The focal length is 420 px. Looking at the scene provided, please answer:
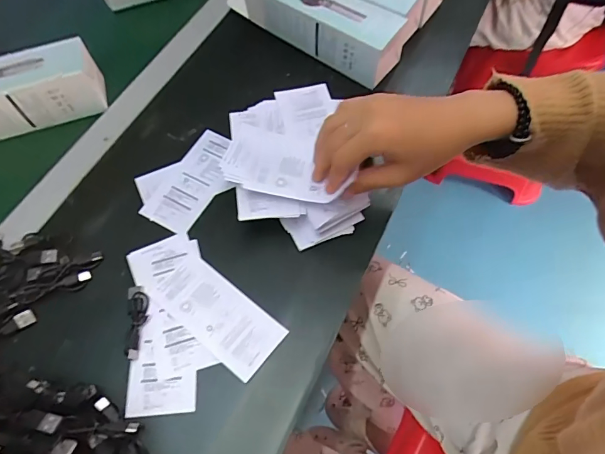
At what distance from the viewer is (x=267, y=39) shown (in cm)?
52.5

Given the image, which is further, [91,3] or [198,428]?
[91,3]

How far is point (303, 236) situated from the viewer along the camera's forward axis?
39.0 centimetres

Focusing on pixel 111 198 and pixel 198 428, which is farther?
pixel 111 198

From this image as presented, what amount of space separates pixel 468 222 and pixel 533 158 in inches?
13.46

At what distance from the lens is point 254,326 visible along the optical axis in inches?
14.35

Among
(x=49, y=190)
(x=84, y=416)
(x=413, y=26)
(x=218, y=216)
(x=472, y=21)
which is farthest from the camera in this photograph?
(x=472, y=21)

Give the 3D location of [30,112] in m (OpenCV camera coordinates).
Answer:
(-0.298, -0.126, 0.460)

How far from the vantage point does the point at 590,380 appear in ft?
1.45

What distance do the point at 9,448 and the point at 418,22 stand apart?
61.6 centimetres

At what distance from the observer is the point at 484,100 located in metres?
0.33

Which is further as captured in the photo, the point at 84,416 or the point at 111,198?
the point at 111,198

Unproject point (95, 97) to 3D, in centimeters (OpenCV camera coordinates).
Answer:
(-23.3, -14.5, 47.1)

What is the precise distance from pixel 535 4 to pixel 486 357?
30.24 inches

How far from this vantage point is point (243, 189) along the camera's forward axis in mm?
375

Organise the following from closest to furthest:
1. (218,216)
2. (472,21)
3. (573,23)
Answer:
1. (218,216)
2. (472,21)
3. (573,23)

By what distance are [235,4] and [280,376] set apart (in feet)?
1.47

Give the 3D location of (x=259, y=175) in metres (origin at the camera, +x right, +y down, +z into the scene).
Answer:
(-0.039, -0.046, 0.380)

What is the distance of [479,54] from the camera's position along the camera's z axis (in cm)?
90.5

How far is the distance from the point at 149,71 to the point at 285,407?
0.40 metres

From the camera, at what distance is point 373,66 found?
50.9 centimetres

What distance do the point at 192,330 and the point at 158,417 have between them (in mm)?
72

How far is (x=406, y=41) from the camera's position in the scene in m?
0.54
